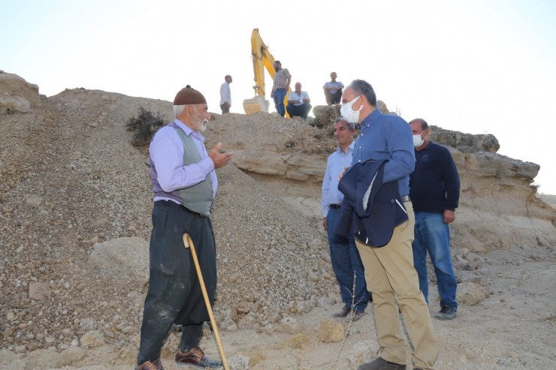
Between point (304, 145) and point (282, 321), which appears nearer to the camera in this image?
point (282, 321)

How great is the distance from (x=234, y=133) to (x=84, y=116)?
3.42 metres

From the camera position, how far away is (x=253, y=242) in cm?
662

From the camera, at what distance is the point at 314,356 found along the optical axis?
3.62 metres

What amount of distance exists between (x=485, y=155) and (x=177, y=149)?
358 inches

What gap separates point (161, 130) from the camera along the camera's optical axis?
3.17 m

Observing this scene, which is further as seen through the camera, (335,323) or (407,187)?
(335,323)

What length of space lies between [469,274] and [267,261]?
12.1 feet

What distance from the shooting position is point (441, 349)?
3533 millimetres

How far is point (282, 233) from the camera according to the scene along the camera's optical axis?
23.7 ft

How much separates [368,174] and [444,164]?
193 centimetres

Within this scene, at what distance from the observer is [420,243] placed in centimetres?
473

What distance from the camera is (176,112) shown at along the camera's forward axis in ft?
10.9

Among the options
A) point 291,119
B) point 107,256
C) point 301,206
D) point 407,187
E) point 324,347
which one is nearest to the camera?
point 407,187

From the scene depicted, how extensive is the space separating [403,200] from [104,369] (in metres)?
2.66

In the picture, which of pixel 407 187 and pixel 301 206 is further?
pixel 301 206

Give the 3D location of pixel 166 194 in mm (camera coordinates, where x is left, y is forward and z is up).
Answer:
(802, 3137, -70)

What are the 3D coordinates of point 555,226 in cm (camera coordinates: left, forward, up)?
(-653, 1026, -97)

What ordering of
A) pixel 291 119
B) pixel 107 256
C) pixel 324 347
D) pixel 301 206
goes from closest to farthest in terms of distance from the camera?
pixel 324 347, pixel 107 256, pixel 301 206, pixel 291 119

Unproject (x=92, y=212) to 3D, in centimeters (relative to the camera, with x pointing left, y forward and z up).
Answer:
(270, 633, -40)

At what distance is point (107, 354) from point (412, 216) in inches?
112

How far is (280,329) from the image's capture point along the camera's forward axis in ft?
14.6

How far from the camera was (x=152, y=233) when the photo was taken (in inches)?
125
